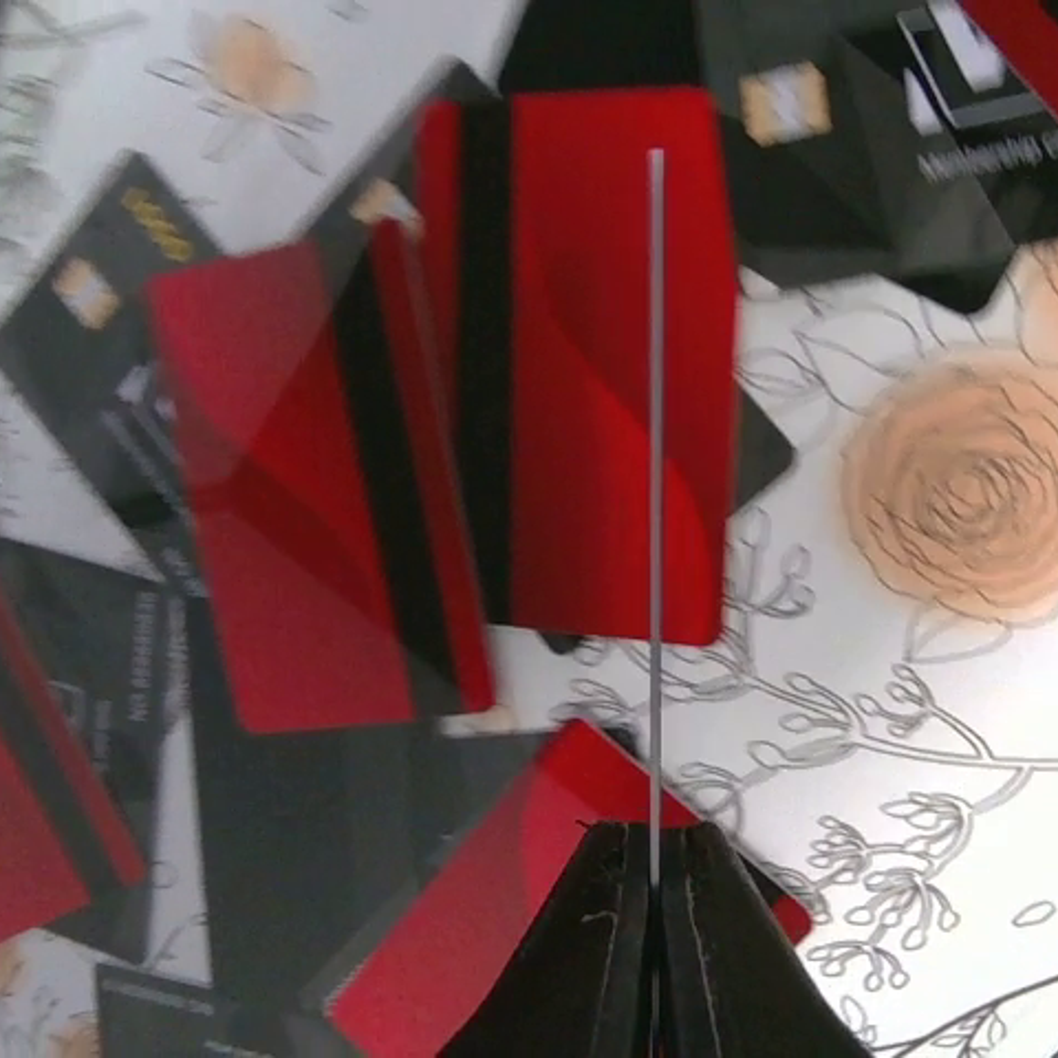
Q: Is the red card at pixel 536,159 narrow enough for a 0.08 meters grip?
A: Yep.
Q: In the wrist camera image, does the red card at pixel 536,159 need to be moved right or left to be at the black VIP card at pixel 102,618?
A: Left.
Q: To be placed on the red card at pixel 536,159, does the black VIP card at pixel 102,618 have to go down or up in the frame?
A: Up.
